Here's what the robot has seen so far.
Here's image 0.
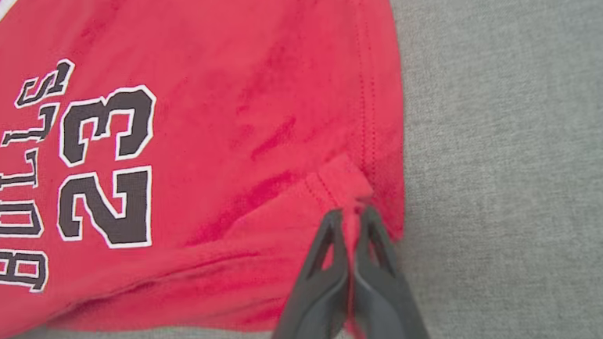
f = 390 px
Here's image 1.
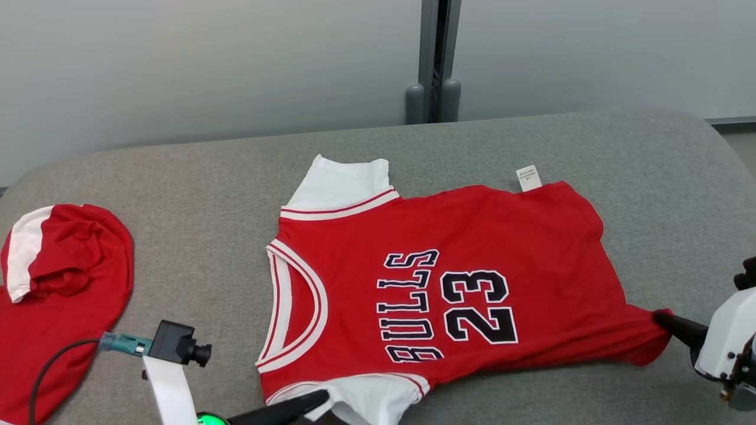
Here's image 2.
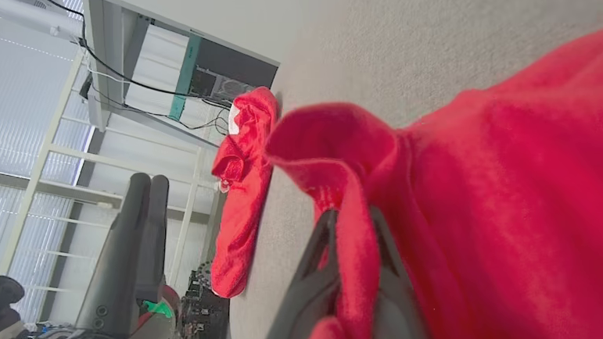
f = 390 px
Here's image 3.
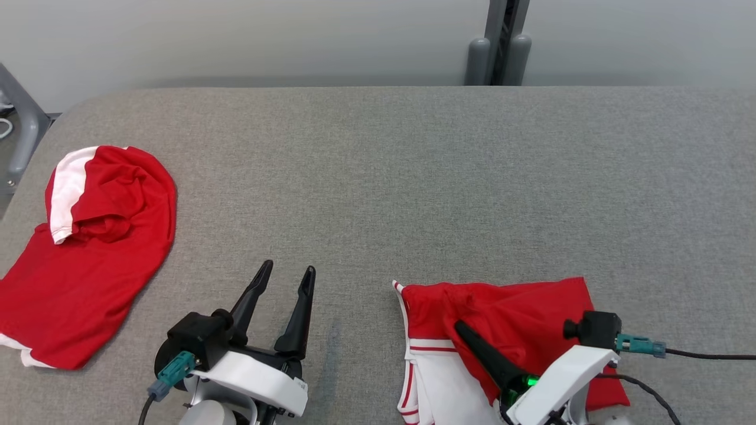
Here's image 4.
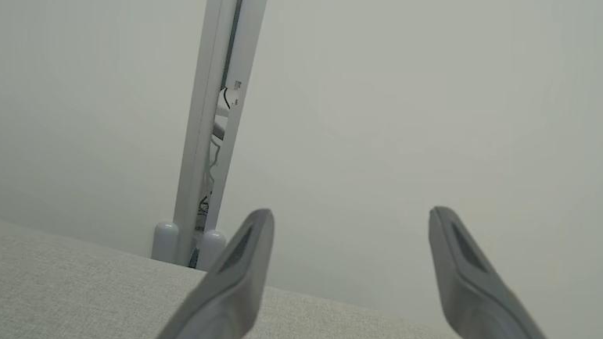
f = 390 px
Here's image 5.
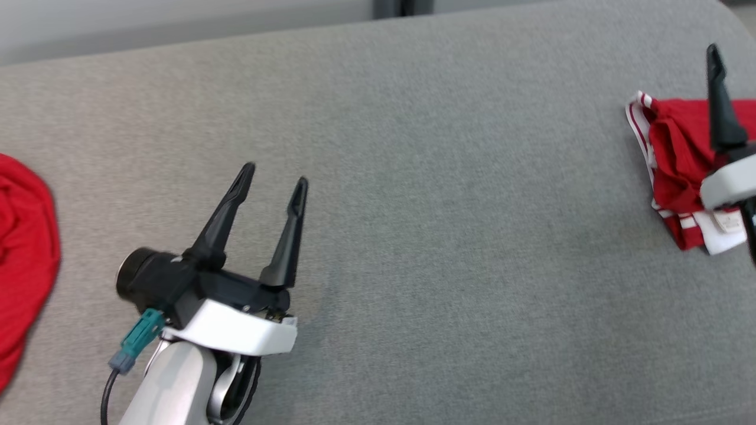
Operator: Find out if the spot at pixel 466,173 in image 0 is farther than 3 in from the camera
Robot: Yes
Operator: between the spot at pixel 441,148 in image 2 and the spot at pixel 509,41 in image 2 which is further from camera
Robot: The spot at pixel 509,41 in image 2
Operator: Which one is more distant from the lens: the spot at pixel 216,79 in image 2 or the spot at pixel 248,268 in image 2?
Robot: The spot at pixel 216,79 in image 2
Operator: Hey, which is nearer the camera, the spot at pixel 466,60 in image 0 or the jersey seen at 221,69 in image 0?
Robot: The spot at pixel 466,60 in image 0
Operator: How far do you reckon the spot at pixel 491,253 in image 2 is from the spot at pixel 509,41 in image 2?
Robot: 3.6 in
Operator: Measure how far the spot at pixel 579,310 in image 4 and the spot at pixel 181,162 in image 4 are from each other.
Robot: 30.4 in
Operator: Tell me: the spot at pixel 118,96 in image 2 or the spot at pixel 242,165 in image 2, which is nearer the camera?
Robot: The spot at pixel 242,165 in image 2
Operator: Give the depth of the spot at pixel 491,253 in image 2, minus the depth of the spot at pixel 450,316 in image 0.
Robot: -1.4 in
